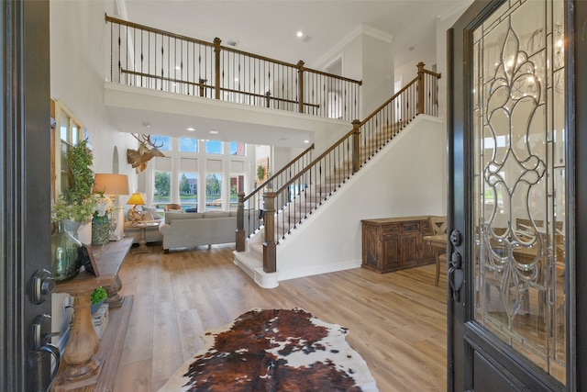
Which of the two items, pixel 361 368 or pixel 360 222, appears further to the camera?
pixel 360 222

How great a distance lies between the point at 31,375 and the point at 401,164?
5.47 m

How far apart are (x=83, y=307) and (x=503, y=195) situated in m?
2.72

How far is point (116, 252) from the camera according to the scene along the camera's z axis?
8.46 ft

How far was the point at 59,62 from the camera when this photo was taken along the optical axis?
2.22 metres

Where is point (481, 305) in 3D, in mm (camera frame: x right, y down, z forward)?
(853, 496, 1224)

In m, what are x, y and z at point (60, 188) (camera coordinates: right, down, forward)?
(-1.96, -0.06, 2.26)

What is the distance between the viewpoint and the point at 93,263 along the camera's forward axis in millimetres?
1855

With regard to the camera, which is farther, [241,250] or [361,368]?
[241,250]

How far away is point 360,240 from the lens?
191 inches

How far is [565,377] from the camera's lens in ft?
2.68

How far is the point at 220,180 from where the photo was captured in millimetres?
12398

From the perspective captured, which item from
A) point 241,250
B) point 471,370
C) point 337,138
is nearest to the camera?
point 471,370

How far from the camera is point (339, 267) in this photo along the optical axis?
15.0 feet

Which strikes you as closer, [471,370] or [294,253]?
[471,370]

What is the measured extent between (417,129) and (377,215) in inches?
78.5

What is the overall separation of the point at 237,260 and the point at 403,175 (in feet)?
11.7

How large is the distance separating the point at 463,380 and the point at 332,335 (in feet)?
4.40

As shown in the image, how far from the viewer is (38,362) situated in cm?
68

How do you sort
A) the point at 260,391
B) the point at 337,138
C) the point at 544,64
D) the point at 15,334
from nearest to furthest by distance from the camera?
the point at 15,334
the point at 544,64
the point at 260,391
the point at 337,138

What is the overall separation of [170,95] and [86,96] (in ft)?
4.72

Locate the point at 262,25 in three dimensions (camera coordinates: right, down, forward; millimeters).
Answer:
(-767, -4260, 6723)

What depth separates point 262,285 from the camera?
3812mm
